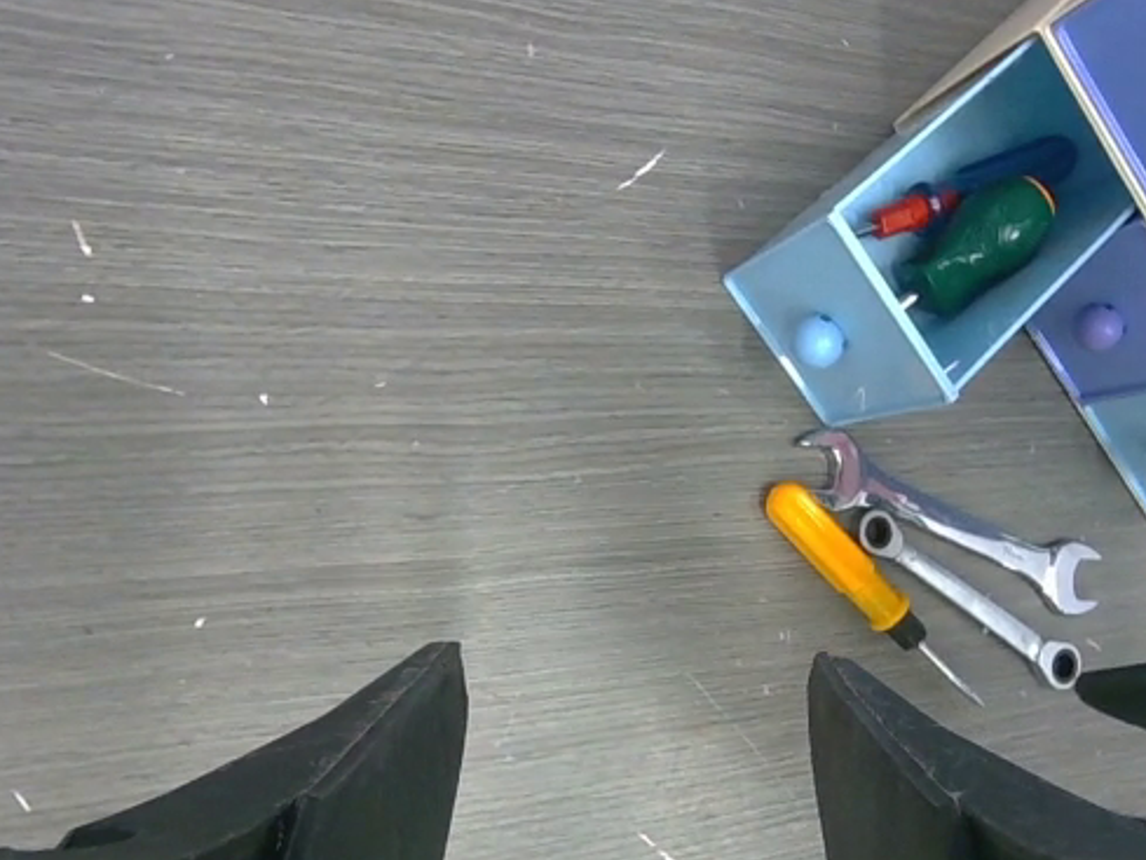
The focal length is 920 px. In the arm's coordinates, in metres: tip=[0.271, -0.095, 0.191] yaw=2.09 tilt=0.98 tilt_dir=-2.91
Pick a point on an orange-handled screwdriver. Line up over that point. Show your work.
Orange-handled screwdriver: at (795, 509)
Spot straight below the gripper: (432, 627)
Error right in the image ~ 0.133 m
Error up in the image ~ 0.046 m
Image right, in the arm's axes = (cos(yaw), sin(yaw)) = (cos(2.09), sin(2.09)) = (-0.496, 0.868)
Image up, in the arm's axes = (-sin(yaw), cos(yaw)) = (-0.868, -0.496)
Move = error right * image right + error up * image up = 0.133 * (-0.496, 0.868) + 0.046 * (-0.868, -0.496) = (-0.106, 0.093) m
Goal = tip + move = (0.271, -0.095) + (-0.106, 0.093) = (0.165, -0.002) m
Length of the move = sqrt((-0.106)**2 + 0.093**2) = 0.141 m
Lined up already (within 0.02 m)? 0.141 >= 0.02, so no
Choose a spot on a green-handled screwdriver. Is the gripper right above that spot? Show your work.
Green-handled screwdriver: at (992, 237)
Spot straight below the gripper: (432, 627)
Error right in the image ~ 0.198 m
Error up in the image ~ 0.151 m
Image right, in the arm's axes = (cos(yaw), sin(yaw)) = (cos(2.09), sin(2.09)) = (-0.496, 0.868)
Image up, in the arm's axes = (-sin(yaw), cos(yaw)) = (-0.868, -0.496)
Move = error right * image right + error up * image up = 0.198 * (-0.496, 0.868) + 0.151 * (-0.868, -0.496) = (-0.229, 0.097) m
Goal = tip + move = (0.271, -0.095) + (-0.229, 0.097) = (0.042, 0.002) m
Length of the move = sqrt((-0.229)**2 + 0.097**2) = 0.249 m
Lined up (within 0.02 m)? 0.249 >= 0.02, so no
